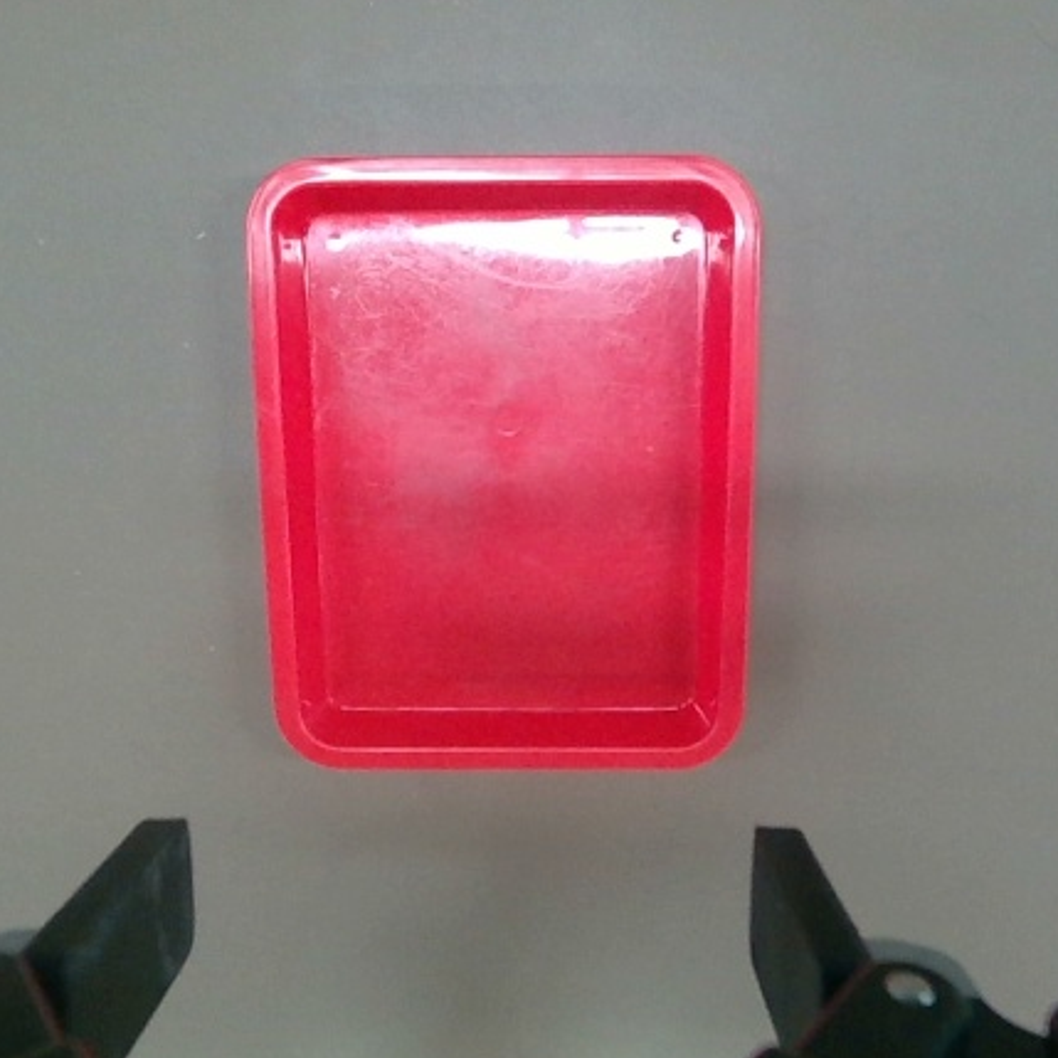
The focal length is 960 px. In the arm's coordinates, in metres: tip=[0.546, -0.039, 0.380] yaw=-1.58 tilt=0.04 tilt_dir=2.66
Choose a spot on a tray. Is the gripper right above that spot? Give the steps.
Tray: at (501, 462)
Where the gripper would land: (531, 500)
Error right in the image ≈ -0.017 m
Error up in the image ≈ 0.022 m
Image right, in the arm's axes = (cos(yaw), sin(yaw)) = (cos(-1.58), sin(-1.58)) = (-0.009, -1.000)
Image up, in the arm's axes = (-sin(yaw), cos(yaw)) = (1.000, -0.009)
Move = error right × image right + error up × image up = -0.017 × (-0.009, -1.000) + 0.022 × (1.000, -0.009) = (0.022, 0.017) m
Goal = tip + move = (0.546, -0.039) + (0.022, 0.017) = (0.568, -0.022) m
Length of the move = √(0.022² + 0.017²) = 0.028 m
Lined up (within 0.02 m)? 0.028 ≥ 0.02, so no
